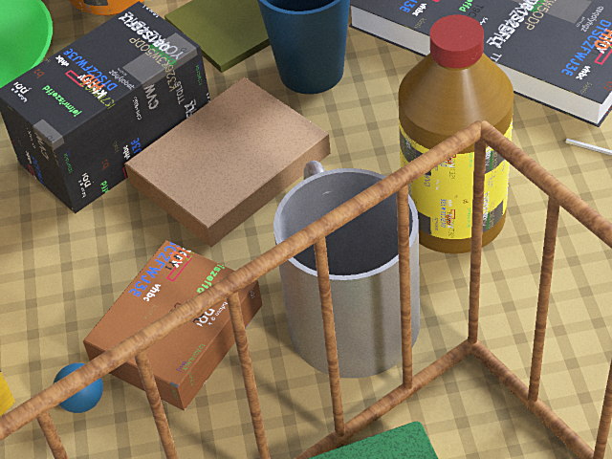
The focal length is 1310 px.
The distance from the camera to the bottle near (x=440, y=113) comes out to 29.4 in.
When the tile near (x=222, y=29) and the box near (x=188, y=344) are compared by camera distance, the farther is the tile.
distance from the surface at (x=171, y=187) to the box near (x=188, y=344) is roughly 5.1 in
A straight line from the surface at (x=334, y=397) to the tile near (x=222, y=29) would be 14.3 in long.
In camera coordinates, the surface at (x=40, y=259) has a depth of 33.7 in.
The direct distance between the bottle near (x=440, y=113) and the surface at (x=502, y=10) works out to 8.8 in.
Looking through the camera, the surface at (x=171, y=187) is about 33.8 in away.
